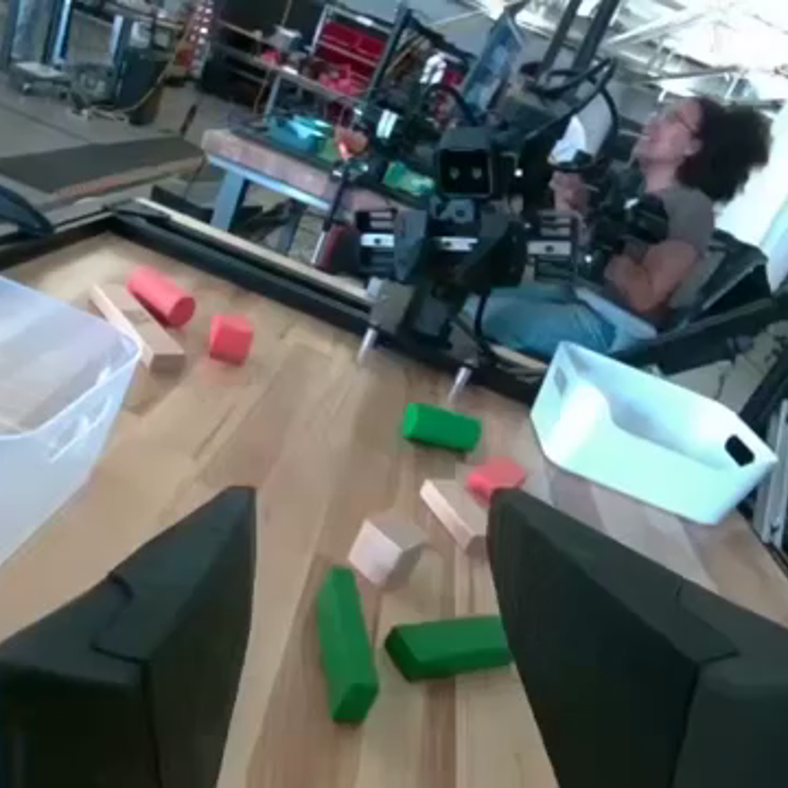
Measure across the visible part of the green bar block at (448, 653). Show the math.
True size ≈ 2.7 cm
Endpoints: (444, 620), (451, 674)
Size in pixels = √((451 − 444)² + (674 − 620)²) = 54 px
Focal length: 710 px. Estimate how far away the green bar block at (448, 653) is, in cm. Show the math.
Distance = focal length × true size / size in pixels = 710 × 2.7 / 54 = 35.5 cm
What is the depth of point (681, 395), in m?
0.73
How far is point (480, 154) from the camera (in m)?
0.62
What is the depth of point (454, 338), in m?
0.80
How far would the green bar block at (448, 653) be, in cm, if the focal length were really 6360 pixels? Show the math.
Distance = focal length × true size / size in pixels = 6360 × 2.7 / 54 = 318.0 cm
